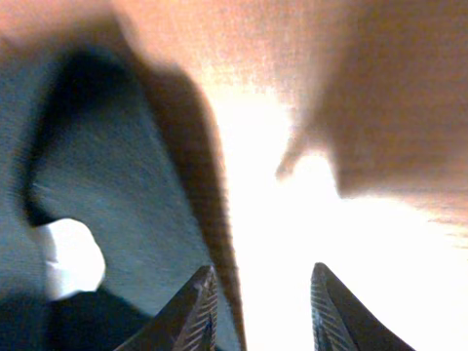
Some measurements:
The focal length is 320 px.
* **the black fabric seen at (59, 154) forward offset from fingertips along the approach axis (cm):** 6
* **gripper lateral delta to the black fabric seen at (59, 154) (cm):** left: 9
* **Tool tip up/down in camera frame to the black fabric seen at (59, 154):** up
